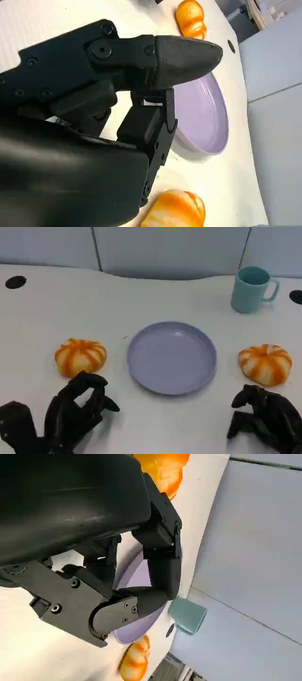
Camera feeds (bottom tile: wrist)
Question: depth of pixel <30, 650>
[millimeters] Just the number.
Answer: 193

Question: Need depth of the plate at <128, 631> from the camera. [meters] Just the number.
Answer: 0.324

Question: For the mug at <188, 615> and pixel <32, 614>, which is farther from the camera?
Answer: mug at <188, 615>

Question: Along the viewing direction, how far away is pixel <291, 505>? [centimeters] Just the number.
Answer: 39.4

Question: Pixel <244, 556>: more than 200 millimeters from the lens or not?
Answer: Yep

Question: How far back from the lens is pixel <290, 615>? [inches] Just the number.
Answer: 17.5

